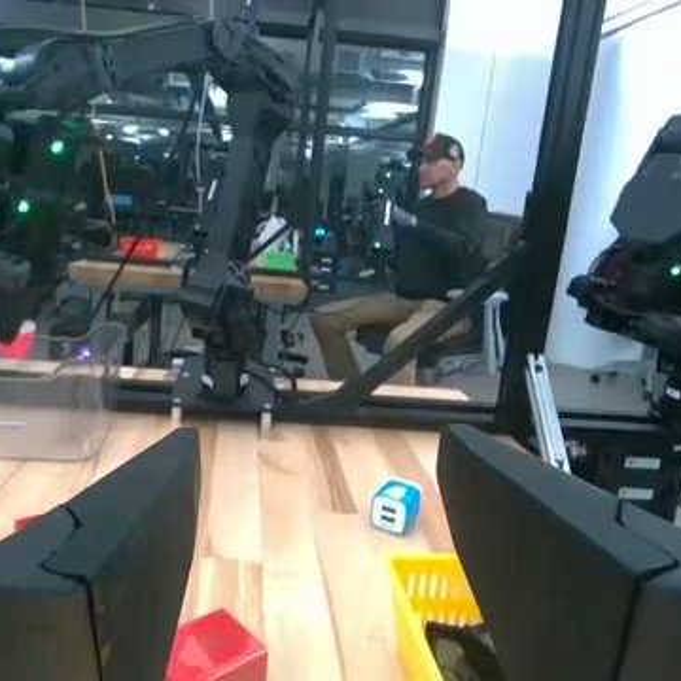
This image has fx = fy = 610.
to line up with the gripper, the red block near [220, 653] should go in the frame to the right.
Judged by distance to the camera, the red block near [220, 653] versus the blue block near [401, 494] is closer.
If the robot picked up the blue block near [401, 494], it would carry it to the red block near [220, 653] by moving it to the left in the frame.
